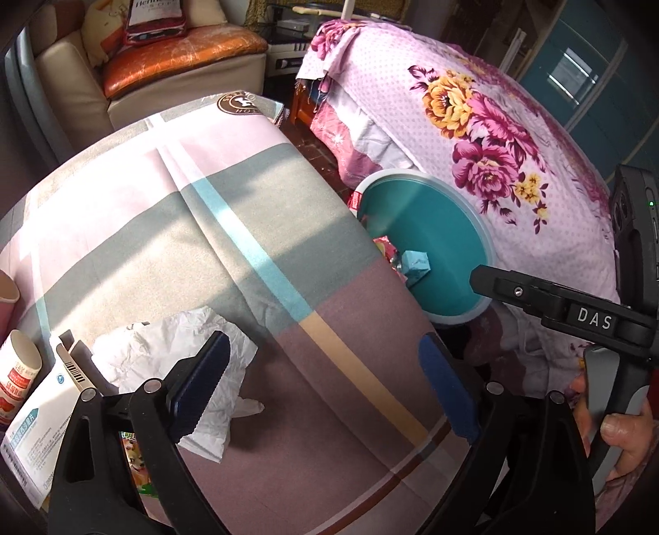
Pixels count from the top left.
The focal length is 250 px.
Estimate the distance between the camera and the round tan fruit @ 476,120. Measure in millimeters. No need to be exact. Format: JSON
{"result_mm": null}
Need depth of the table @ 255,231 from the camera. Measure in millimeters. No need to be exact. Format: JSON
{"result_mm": 196}
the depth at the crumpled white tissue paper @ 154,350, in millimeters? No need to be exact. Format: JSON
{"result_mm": 120}
